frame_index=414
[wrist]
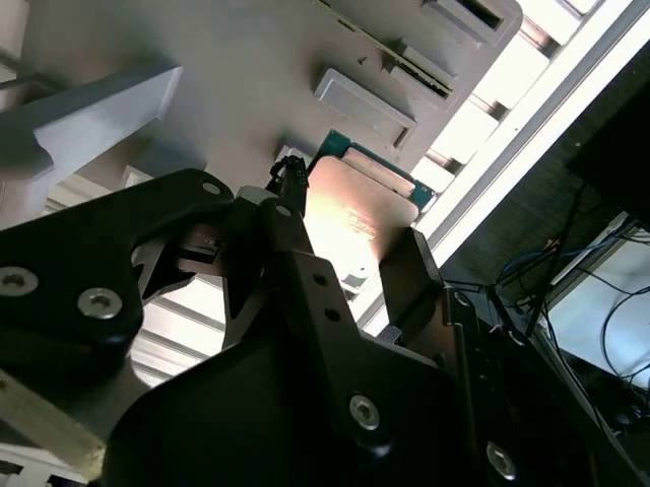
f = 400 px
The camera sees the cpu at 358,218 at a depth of 5.9 inches.
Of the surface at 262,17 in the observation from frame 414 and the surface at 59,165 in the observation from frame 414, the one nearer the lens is the surface at 59,165 in the observation from frame 414.
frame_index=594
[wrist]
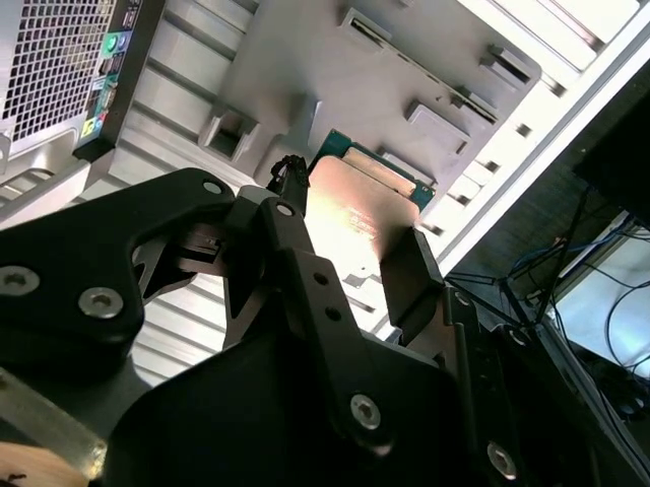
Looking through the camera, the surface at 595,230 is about 52.1 inches away.
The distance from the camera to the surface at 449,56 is 12.4 inches.
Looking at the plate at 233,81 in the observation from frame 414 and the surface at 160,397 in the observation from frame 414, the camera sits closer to the surface at 160,397 in the observation from frame 414.
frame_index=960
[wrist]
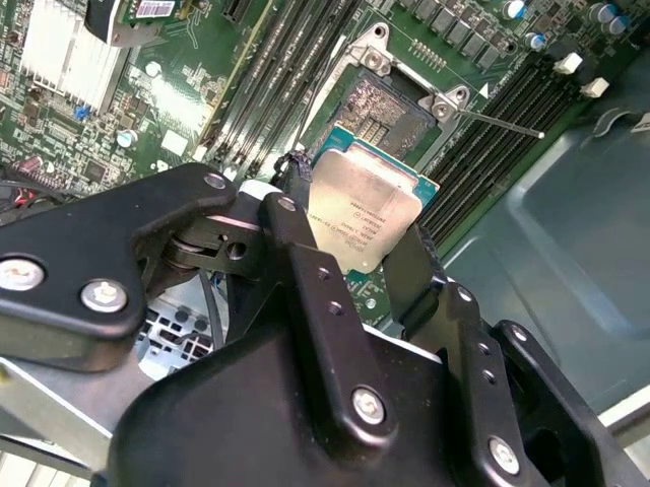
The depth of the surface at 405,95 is 8.7 inches.
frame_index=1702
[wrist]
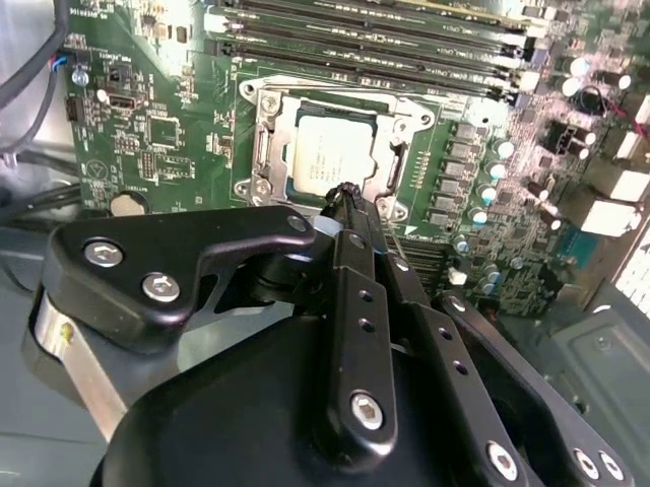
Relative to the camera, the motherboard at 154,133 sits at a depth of 8.8 inches.
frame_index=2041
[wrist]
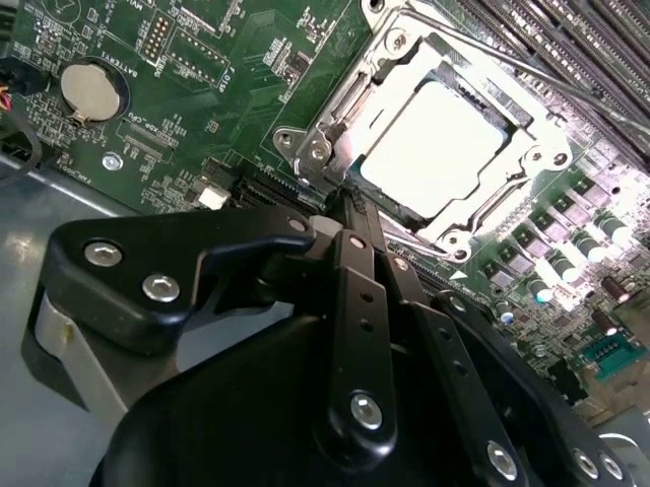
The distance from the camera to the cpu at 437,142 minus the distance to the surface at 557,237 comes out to -1.0 inches.
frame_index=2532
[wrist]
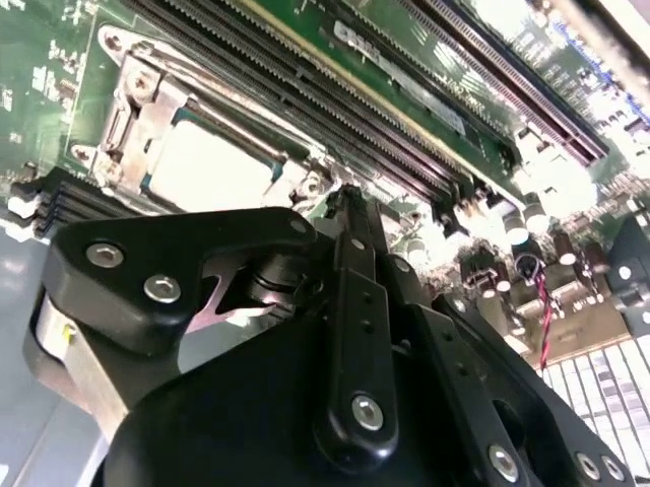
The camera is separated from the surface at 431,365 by 3.3 inches.
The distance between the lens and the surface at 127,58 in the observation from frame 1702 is 8.1 inches.
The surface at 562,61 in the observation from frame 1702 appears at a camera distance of 7.9 inches.
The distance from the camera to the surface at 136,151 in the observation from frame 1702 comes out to 9.0 inches.
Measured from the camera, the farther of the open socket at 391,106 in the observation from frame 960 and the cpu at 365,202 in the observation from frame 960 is the open socket.
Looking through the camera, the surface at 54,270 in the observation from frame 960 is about 2.5 inches away.
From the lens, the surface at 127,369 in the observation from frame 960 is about 2.6 inches away.
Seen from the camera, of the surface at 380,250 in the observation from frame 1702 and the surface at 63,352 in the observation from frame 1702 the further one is the surface at 380,250 in the observation from frame 1702.
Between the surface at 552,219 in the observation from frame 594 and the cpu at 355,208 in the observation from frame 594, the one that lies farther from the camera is the surface at 552,219 in the observation from frame 594.
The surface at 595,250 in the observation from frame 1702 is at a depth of 9.2 inches.
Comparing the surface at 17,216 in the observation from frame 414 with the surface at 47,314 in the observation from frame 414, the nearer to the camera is the surface at 47,314 in the observation from frame 414.
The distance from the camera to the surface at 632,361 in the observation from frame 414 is 53.0 inches.
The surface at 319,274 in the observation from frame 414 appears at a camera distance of 3.6 inches.
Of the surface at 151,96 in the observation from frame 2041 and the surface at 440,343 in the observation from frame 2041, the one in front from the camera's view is the surface at 440,343 in the observation from frame 2041.
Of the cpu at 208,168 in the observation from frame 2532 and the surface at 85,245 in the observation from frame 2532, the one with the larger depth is the cpu at 208,168 in the observation from frame 2532.
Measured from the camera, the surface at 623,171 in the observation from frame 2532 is 5.7 inches away.
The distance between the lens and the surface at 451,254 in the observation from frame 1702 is 9.7 inches.
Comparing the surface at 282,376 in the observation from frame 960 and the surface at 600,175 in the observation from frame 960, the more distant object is the surface at 600,175 in the observation from frame 960.
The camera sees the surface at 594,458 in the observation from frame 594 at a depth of 3.3 inches.
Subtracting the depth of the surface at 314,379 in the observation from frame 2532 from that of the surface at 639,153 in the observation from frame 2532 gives 2.6 inches.
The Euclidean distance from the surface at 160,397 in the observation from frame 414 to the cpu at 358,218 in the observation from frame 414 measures 4.0 inches.
